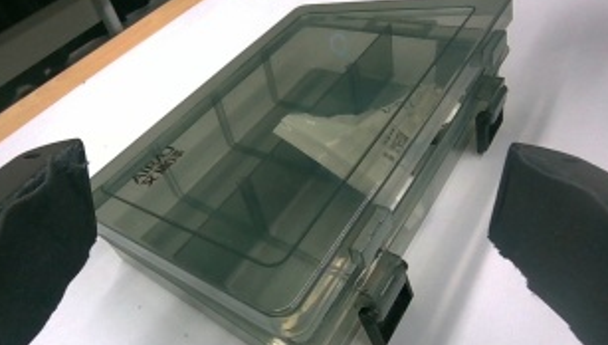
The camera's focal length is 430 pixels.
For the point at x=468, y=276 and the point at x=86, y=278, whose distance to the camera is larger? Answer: The point at x=86, y=278.
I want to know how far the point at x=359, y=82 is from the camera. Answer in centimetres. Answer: About 25.2 cm.
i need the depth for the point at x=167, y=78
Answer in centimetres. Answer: About 35.4 cm.
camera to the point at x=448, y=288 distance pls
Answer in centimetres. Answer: About 18.1 cm.
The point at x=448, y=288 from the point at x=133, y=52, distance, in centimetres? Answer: About 35.8 cm.
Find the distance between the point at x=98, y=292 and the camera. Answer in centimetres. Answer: About 20.5 cm.
